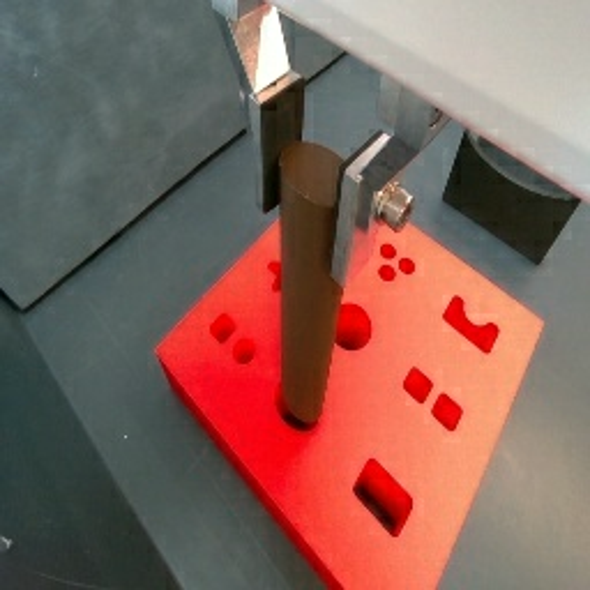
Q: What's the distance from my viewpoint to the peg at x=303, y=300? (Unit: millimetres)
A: 169 mm
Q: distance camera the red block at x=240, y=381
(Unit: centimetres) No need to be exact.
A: 27 cm
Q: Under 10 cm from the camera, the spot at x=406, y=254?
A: No
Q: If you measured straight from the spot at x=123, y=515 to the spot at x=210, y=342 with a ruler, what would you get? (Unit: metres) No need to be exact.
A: 0.11 m
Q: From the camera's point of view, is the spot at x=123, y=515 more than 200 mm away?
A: Yes
